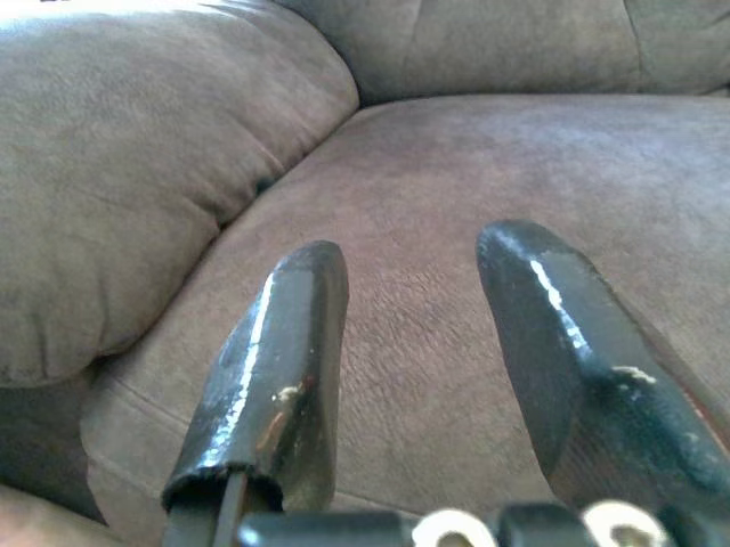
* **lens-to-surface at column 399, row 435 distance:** 209 millimetres
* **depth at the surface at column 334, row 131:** 505 millimetres
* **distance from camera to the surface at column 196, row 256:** 290 millimetres
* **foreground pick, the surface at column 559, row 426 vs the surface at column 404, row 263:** the surface at column 559, row 426
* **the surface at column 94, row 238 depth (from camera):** 229 millimetres
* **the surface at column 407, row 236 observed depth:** 276 millimetres
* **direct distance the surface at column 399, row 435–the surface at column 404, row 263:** 94 millimetres
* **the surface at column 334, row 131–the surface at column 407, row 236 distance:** 268 millimetres
